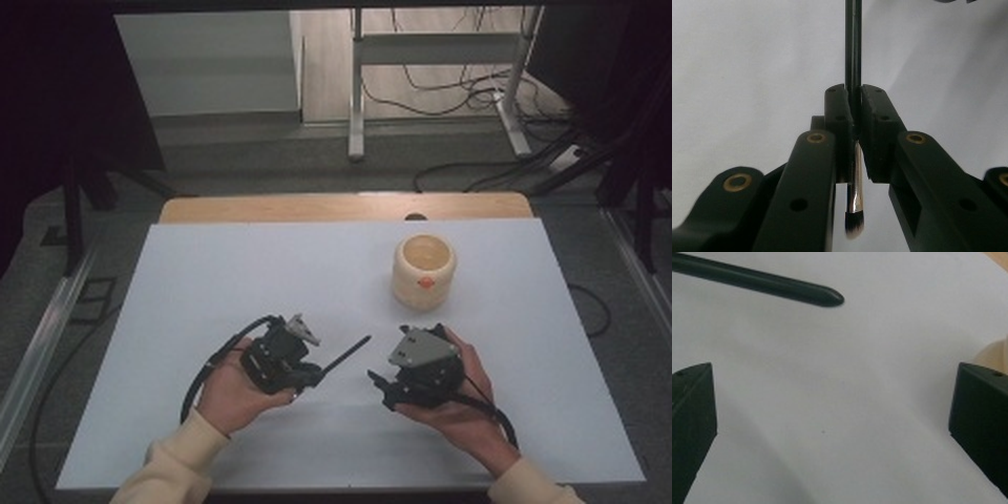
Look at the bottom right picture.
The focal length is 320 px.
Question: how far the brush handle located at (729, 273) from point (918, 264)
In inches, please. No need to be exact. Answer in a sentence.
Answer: Point (918, 264) lies at a distance from the brush handle located at (729, 273) of about 10 inches.

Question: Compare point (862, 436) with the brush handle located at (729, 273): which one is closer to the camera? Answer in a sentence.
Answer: Depth-wise, of point (862, 436) and the brush handle located at (729, 273), the nearer is the brush handle located at (729, 273).

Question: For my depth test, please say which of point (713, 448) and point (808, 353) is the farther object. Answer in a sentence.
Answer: Between point (808, 353) and point (713, 448), the one that lies farther from the camera is point (808, 353).

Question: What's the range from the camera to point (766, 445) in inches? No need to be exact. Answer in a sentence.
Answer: The picture puts point (766, 445) at a depth of 6 inches.

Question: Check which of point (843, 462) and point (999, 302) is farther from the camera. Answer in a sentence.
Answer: Looking at point (843, 462) and point (999, 302), the one further back is point (999, 302).

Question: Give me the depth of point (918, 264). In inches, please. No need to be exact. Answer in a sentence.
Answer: The distance between the lens and point (918, 264) is 12 inches.

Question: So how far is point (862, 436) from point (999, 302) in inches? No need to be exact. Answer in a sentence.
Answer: The segment joining point (862, 436) and point (999, 302) has a length of 9 inches.

